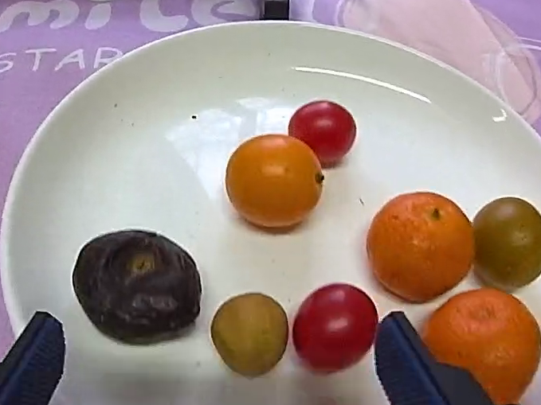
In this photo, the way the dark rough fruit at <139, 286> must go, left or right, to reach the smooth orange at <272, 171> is right.
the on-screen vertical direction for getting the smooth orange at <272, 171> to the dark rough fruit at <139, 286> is down
